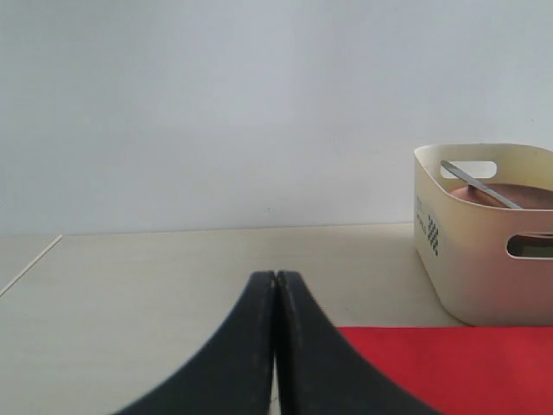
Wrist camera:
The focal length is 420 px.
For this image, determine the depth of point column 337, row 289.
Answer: Somewhere near 0.534 m.
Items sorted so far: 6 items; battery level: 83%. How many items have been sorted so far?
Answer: So far, 6 items have been sorted.
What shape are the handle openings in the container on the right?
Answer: Elongated with rounded corners
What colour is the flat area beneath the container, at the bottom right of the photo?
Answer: Bright red
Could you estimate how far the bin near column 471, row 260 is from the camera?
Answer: Depth: 0.434 m.
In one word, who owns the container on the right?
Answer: Unknown
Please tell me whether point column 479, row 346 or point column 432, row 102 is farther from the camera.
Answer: I'd go with point column 432, row 102.
